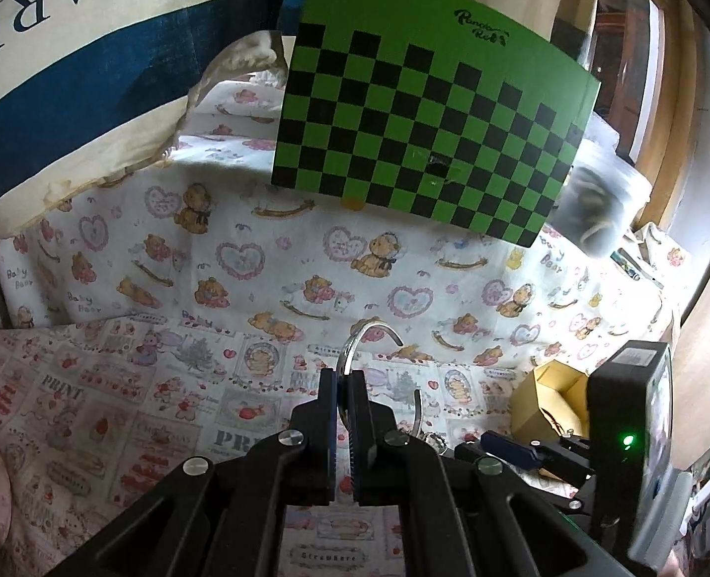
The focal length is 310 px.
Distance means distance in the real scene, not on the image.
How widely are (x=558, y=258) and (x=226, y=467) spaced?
0.863 ft

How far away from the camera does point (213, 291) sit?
220 millimetres

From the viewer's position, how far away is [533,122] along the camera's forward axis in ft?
0.427

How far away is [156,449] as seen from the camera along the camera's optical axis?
5.66 inches

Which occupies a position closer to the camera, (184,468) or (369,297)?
(184,468)

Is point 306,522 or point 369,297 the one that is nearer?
point 306,522

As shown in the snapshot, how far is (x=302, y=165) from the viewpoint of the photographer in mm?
149

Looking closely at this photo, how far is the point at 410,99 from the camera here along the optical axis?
0.128 meters

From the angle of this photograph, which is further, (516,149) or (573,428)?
(573,428)

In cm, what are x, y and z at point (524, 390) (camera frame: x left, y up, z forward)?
(-15.7, -9.2, 23.9)

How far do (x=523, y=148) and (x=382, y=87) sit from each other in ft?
0.279

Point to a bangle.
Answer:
[379,366]

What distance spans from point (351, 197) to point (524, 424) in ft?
0.747

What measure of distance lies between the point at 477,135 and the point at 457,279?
115mm

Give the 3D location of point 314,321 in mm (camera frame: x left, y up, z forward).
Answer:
(33, -27, 242)

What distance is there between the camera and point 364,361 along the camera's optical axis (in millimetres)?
254

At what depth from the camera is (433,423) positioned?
22.1 cm

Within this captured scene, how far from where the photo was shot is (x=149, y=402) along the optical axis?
0.167 meters
